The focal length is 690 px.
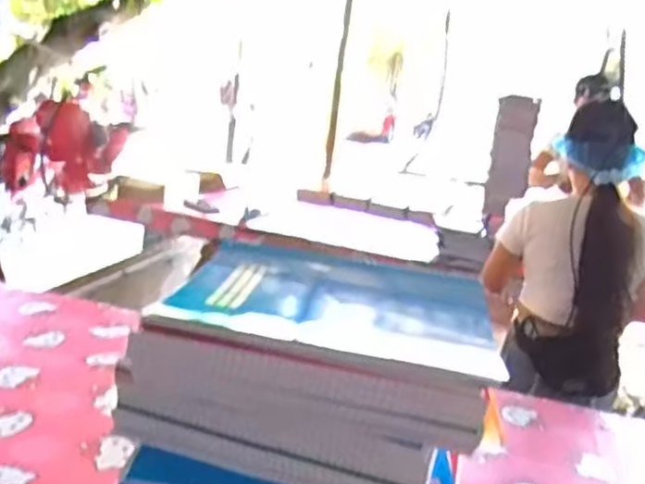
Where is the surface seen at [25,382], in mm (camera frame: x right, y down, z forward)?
(-467, 221, 1070)

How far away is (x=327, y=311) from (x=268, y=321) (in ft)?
0.149

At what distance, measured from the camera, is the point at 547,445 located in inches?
43.00

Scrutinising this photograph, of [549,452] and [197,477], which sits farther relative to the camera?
[549,452]

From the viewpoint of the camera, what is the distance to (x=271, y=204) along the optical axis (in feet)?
9.301

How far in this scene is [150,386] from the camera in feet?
1.640

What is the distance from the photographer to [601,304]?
1670 millimetres

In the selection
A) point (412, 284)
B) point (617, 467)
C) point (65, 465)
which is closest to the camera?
point (412, 284)

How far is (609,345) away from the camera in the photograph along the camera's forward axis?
5.514 feet

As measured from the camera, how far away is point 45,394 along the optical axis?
1.038 metres

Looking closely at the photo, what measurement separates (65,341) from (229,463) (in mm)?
817

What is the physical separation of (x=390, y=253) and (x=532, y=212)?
68.7cm

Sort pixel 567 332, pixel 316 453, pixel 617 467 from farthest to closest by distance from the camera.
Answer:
pixel 567 332, pixel 617 467, pixel 316 453

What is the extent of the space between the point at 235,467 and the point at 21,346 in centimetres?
82.5

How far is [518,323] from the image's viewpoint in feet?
5.758

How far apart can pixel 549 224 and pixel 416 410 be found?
52.21 inches

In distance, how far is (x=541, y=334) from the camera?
1.702 meters

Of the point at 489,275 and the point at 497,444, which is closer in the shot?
the point at 497,444

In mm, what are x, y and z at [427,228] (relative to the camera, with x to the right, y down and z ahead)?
(347, -45, 2255)

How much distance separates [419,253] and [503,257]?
0.488m

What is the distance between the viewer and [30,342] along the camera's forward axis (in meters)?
1.213

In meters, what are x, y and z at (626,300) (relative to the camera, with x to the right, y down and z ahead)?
(0.752, 0.145, 1.702)

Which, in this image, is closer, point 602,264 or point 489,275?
point 602,264
